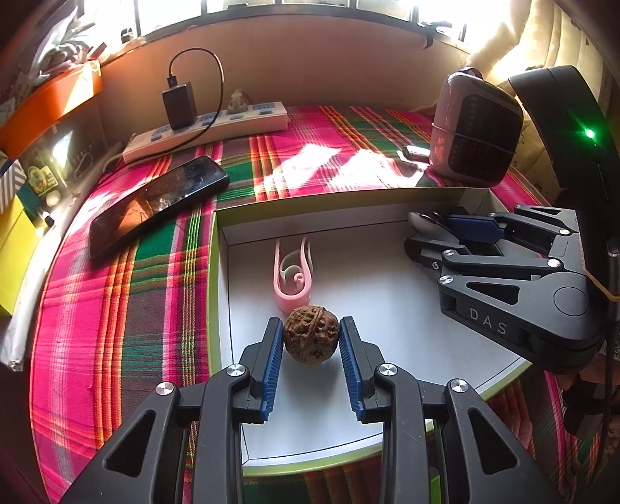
[INFO] nearer the camera, the point at (x=433, y=388) or the point at (x=351, y=422): point at (x=433, y=388)
[INFO] nearer the camera, the point at (x=502, y=298) or the point at (x=239, y=311): point at (x=502, y=298)
[INFO] nearer the camera, the point at (x=173, y=434) or the point at (x=407, y=297): point at (x=173, y=434)
[INFO] the point at (x=204, y=302) camera range (m): 0.144
[INFO] the point at (x=433, y=388) to the point at (x=407, y=297) dist (m): 0.082
[INFO] distance the point at (x=239, y=311) to the point at (x=351, y=422) (m): 0.091
[INFO] the point at (x=502, y=298)–the point at (x=204, y=302) distance (m): 0.165
